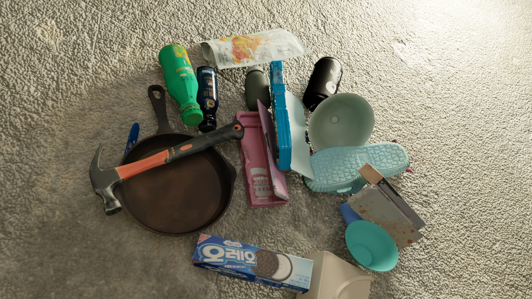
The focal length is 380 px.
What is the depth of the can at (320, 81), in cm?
100.1
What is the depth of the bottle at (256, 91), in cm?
93.8
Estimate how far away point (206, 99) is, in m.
0.853
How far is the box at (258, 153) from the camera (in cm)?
85.0
